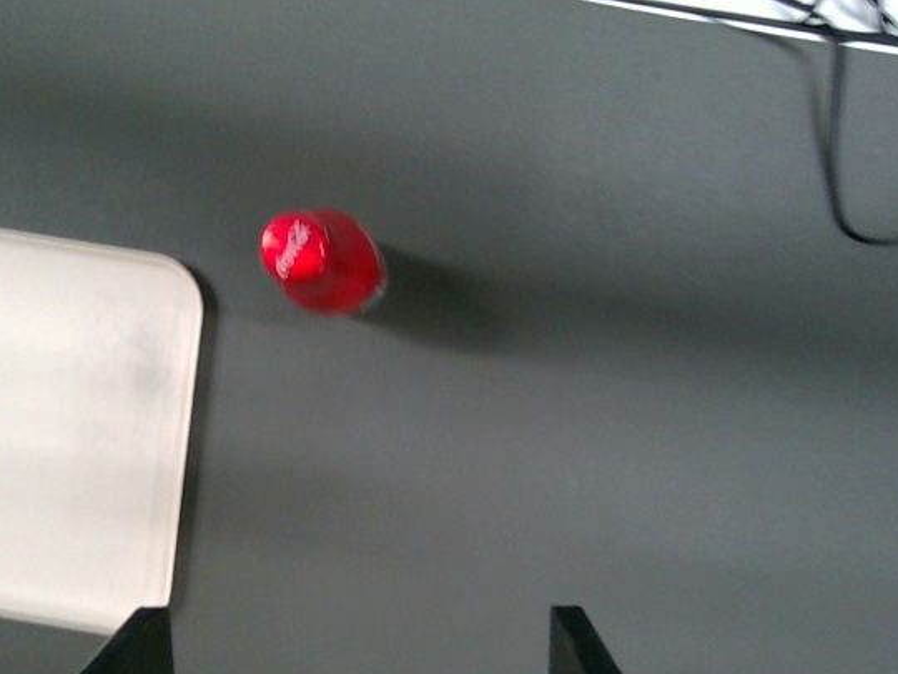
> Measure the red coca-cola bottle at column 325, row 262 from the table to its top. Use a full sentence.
The red coca-cola bottle at column 325, row 262 stands 16.5 cm high.
